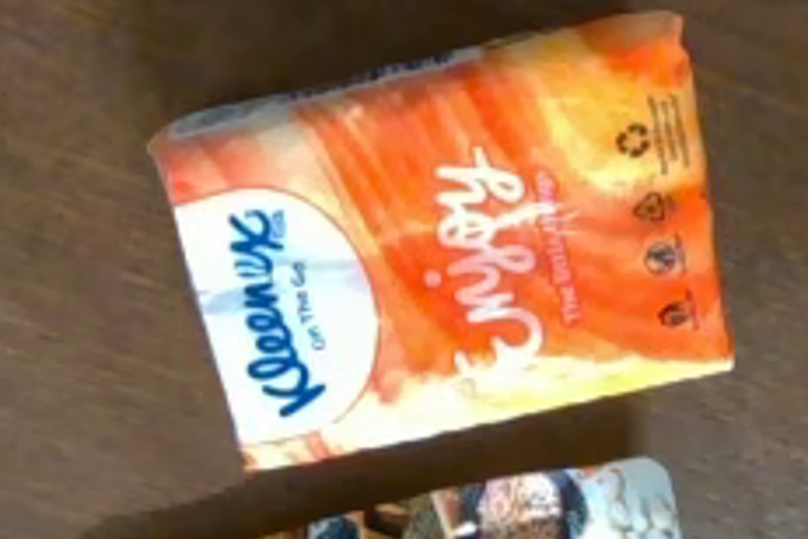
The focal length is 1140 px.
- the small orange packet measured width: 0.051m
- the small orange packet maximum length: 0.072m
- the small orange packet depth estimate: 0.157m
